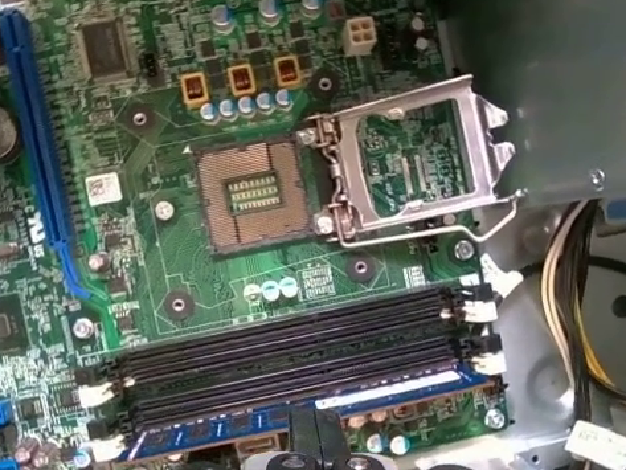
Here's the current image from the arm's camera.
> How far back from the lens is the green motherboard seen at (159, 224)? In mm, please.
207 millimeters.
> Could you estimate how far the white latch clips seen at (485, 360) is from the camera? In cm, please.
20.4 centimeters.
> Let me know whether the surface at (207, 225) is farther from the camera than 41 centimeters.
No.
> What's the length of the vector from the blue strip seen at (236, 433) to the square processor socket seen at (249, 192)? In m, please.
0.092 meters.
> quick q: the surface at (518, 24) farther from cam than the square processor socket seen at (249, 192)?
No.
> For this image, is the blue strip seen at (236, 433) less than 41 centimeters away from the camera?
Yes.
